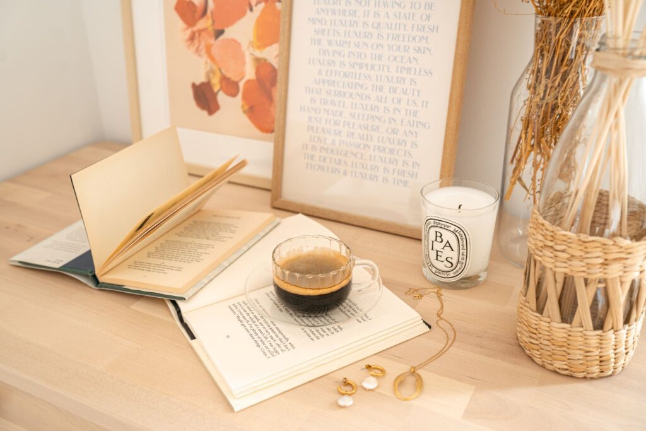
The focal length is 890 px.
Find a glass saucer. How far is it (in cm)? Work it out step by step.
Position in the image: (306, 319)
Edges: (246, 298), (376, 302)
Apparent span = √((376 − 246)² + (302 − 298)²) = 130 px
Physical span ≈ 12.8 cm
Depth = focal length × physical span ÷ apparent span = 890 × 12.8 ÷ 130 = 87.6 cm
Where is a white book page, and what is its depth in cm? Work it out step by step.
Position in the image: (305, 375)
Edges: (220, 386), (428, 330)
Apparent span = √((428 − 220)² + (386 − 330)²) = 215 px
Physical span ≈ 19.3 cm
Depth = focal length × physical span ÷ apparent span = 890 × 19.3 ÷ 215 = 79.9 cm
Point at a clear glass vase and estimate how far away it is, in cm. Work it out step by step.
Position in the image: (540, 118)
Edges: (504, 256), (569, 19)
Apparent span = √((569 − 504)² + (256 − 19)²) = 246 px
Physical span ≈ 23.9 cm
Depth = focal length × physical span ÷ apparent span = 890 × 23.9 ÷ 246 = 86.5 cm
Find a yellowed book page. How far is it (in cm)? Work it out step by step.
Position in the image: (188, 250)
Edges: (102, 281), (271, 214)
Apparent span = √((271 − 102)² + (281 − 214)²) = 182 px
Physical span ≈ 19.4 cm
Depth = focal length × physical span ÷ apparent span = 890 × 19.4 ÷ 182 = 94.9 cm
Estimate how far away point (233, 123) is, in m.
1.13
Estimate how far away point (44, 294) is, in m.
0.90
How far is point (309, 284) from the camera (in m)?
0.83
